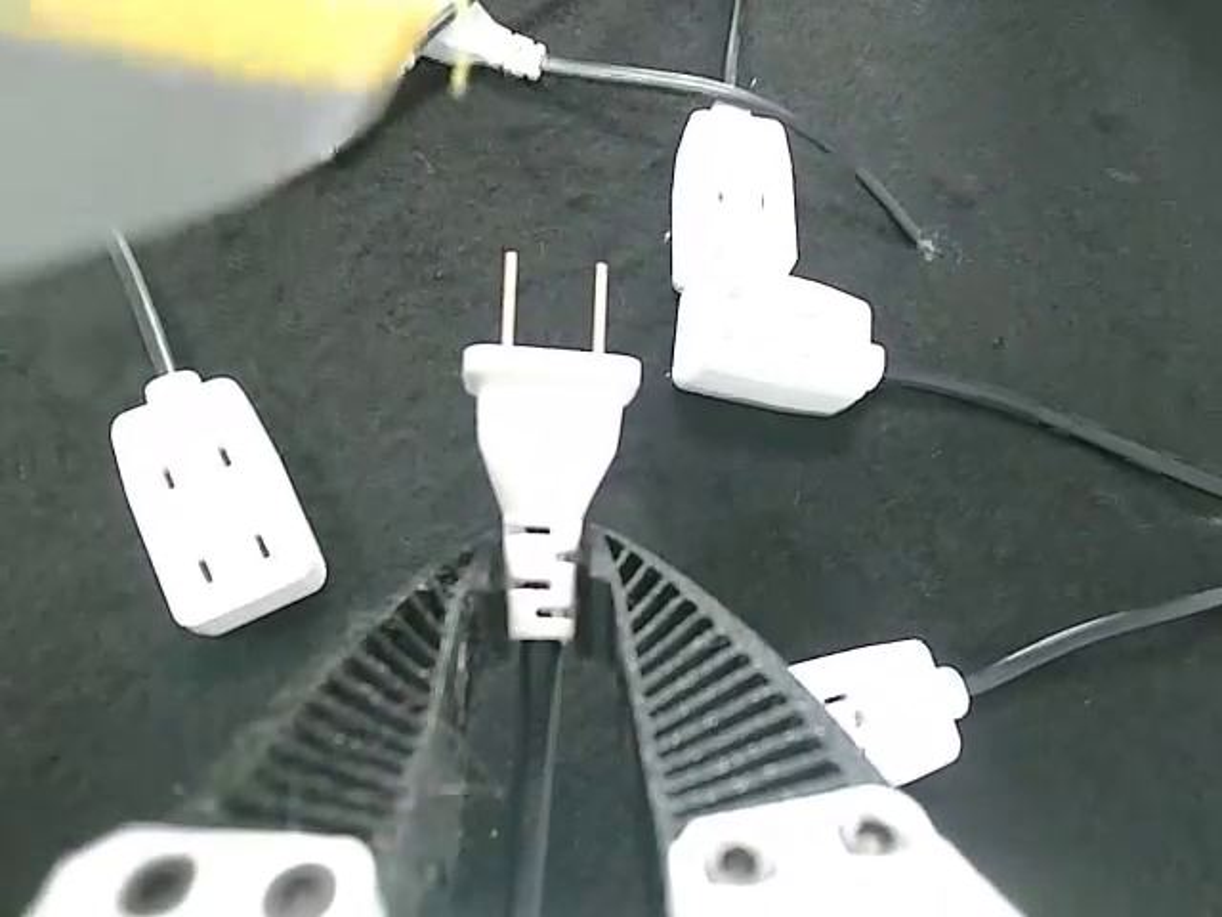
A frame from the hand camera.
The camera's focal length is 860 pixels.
Input: What would the white outlet socket measure tip to tip? A rough figure will do.
Output: About 59 mm
Input: Which is further into the scene, the white two-prong plug or the white outlet socket?
Output: The white outlet socket
